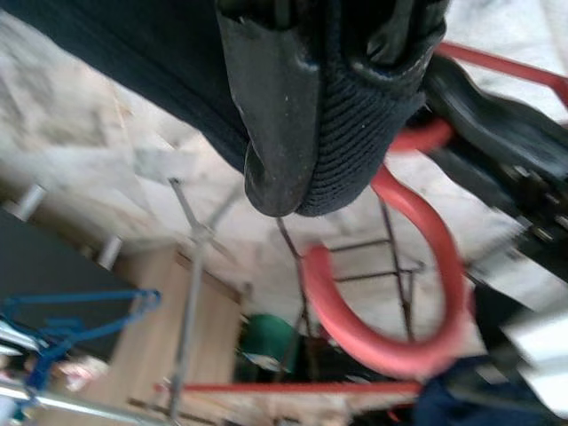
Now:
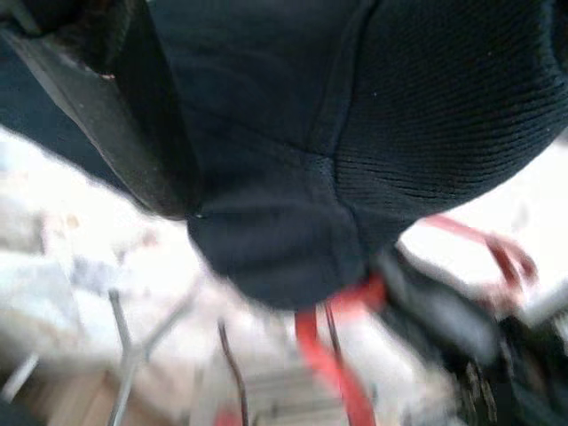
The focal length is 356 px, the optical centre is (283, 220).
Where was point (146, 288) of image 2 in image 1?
[202, 174]
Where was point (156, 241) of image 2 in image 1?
hidden
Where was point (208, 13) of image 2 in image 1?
out of view
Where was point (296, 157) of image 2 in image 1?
moved
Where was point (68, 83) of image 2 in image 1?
on the gripper
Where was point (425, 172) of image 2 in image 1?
on the gripper
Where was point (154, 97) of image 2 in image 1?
on the gripper
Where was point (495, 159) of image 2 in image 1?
on the gripper
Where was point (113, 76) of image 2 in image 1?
on the gripper
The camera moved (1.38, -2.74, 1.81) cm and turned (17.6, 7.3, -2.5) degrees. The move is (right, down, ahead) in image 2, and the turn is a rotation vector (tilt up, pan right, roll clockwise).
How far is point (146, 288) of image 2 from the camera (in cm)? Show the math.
Same point in image 1: (202, 174)
Lens distortion: small
Corrected for the turn = (202, 174) rotated by (-17.6, -7.3, 2.5) degrees = (151, 280)
Shift in y = 280 − 288 = -8 px, too small to triangulate
Estimated depth ≈ 119.8 cm
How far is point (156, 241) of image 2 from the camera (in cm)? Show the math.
Same point in image 1: hidden, so can't triangulate
Estimated depth ≈ 107.9 cm
